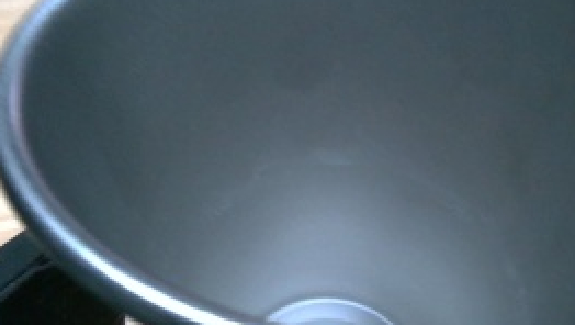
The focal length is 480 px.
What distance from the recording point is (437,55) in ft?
0.277

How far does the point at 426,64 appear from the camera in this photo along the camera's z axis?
0.282 ft

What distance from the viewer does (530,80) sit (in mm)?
76

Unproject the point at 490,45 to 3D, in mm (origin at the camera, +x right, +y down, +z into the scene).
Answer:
(34, -20, 79)

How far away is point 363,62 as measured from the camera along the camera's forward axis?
89mm

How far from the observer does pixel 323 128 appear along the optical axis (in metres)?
0.095

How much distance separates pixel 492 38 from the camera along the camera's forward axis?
3.09 inches

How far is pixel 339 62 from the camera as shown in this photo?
0.089m

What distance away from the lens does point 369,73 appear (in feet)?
0.294

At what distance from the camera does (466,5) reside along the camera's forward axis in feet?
0.260

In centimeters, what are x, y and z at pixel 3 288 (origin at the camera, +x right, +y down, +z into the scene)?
(-3.5, 1.6, 6.1)
